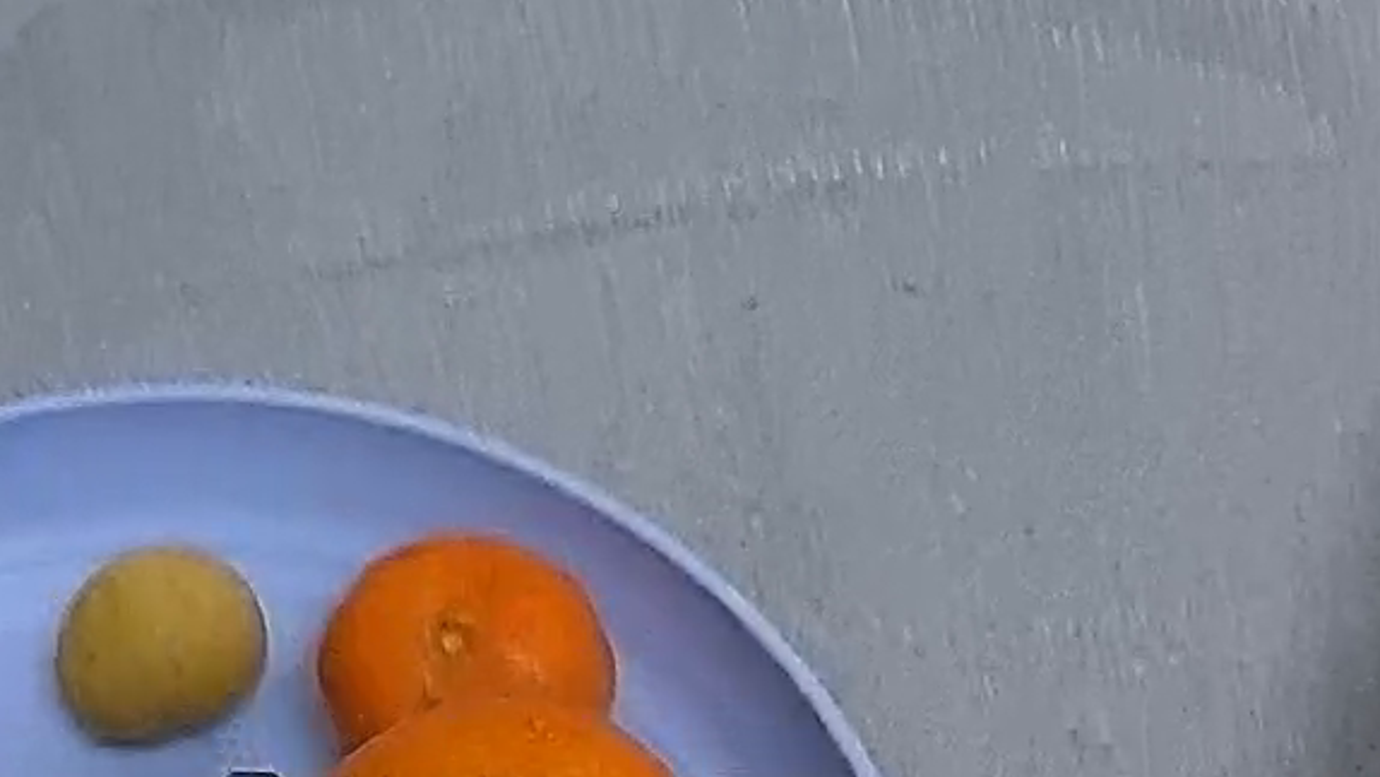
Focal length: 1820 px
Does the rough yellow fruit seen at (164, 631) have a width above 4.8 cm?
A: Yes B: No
B

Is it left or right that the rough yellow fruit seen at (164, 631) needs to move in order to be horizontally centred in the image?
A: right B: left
A

